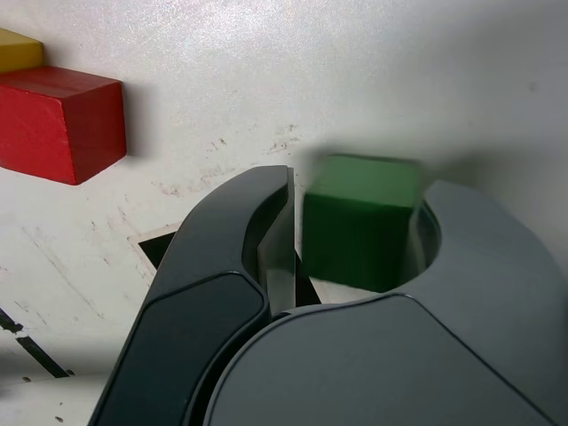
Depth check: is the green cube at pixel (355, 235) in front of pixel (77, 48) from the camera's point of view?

yes

